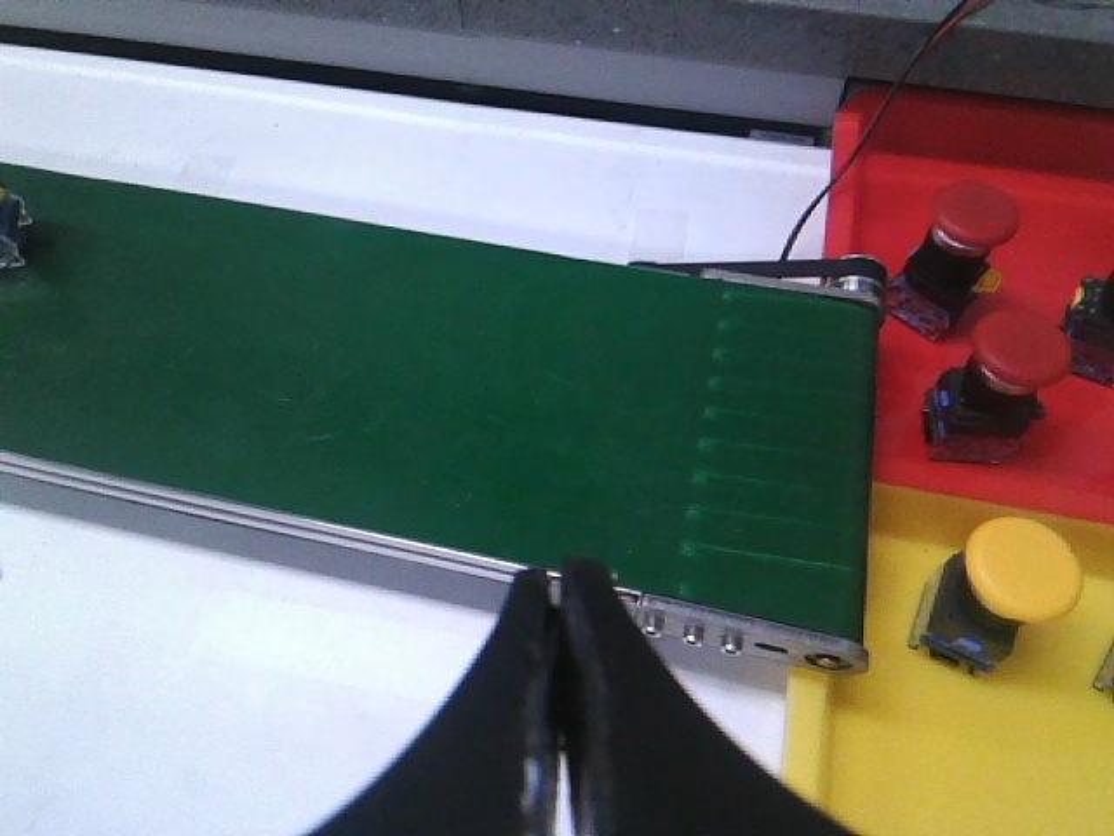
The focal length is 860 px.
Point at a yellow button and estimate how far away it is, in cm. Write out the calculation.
Location: (1022, 570)
Edges: (1023, 519), (1023, 620)
Apparent size = 620 − 519 = 101 px
Physical size ≈ 3.6 cm
Distance = focal length × physical size ÷ apparent size = 860 × 3.6 ÷ 101 = 30.7 cm
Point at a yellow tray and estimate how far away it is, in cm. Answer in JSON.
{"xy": [914, 748], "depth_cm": 33.9}
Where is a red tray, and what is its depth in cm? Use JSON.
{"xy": [1046, 152], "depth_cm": 48.3}
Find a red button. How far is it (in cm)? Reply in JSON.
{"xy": [977, 213], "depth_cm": 38.2}
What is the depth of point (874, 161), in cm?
50.6
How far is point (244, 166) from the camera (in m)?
0.527
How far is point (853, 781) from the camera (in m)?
0.334
